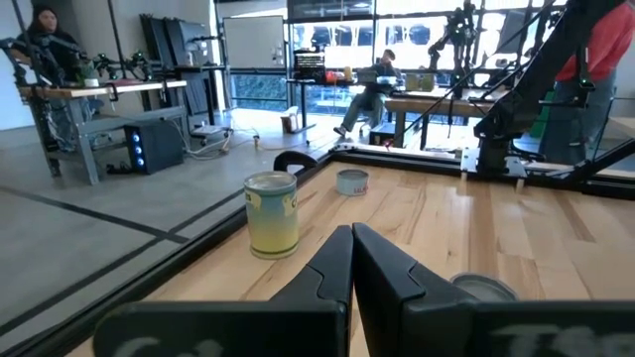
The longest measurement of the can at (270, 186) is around 11.4cm.
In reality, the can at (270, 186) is 6.3cm wide.
